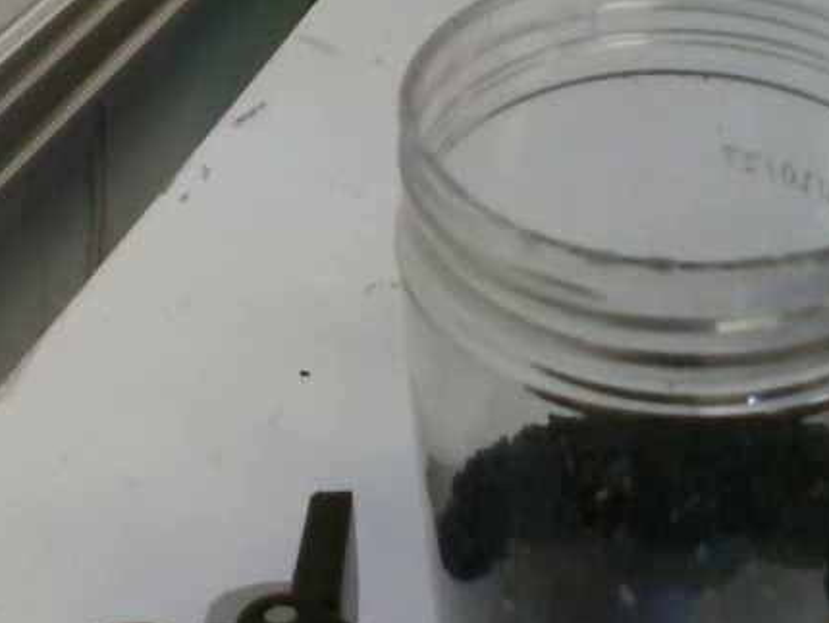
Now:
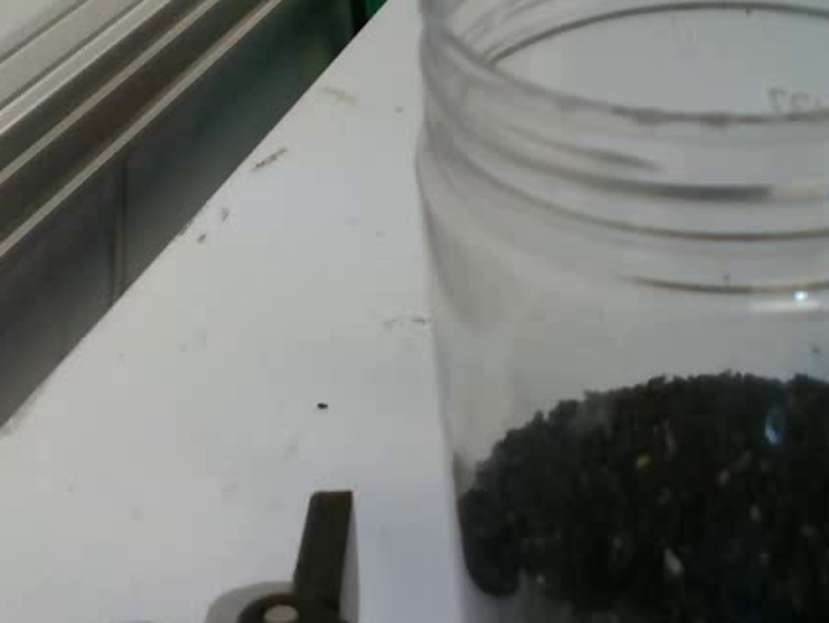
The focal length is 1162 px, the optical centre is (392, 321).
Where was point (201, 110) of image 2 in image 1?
[178, 41]
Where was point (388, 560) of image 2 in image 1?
[370, 530]
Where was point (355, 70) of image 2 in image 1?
[334, 18]
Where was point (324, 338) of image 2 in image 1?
[307, 304]
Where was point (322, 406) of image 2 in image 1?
[305, 373]
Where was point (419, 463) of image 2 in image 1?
[399, 433]
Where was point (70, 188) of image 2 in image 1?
[49, 131]
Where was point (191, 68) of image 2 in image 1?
[168, 3]
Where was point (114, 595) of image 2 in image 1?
[109, 563]
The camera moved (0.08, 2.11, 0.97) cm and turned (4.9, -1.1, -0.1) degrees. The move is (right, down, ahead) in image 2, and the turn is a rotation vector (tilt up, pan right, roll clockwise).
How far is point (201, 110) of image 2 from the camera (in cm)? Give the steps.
Same point in image 1: (178, 41)
Lens distortion: small
Without the rotation = (178, 41) rotated by (-4.9, 1.1, 0.1) degrees = (205, 145)
Parallax in y = 145 − 110 = 35 px
Pixels from centre = 145 − 321 = -176 px
Depth = (focal length × move down − pixels from centre × move ahead) / parallax = (1162 × 2.11 − (-176) × 0.97) / 35 = (2451.82 − (-170.72)) / 35 = 2622.54 / 35 = 74.9 cm
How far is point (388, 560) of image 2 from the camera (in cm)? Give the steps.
Same point in image 1: (370, 530)
Lens distortion: small
Without the rotation = (370, 530) rotated by (-4.9, 1.1, 0.1) degrees = (392, 634)
Parallax in y = 634 − 560 = 74 px
Pixels from centre = 634 − 321 = 313 px
Depth = (focal length × move down − pixels from centre × move ahead) / parallax = (1162 × 2.11 − 313 × 0.97) / 74 = (2451.82 − 303.61) / 74 = 2148.21 / 74 = 29.0 cm
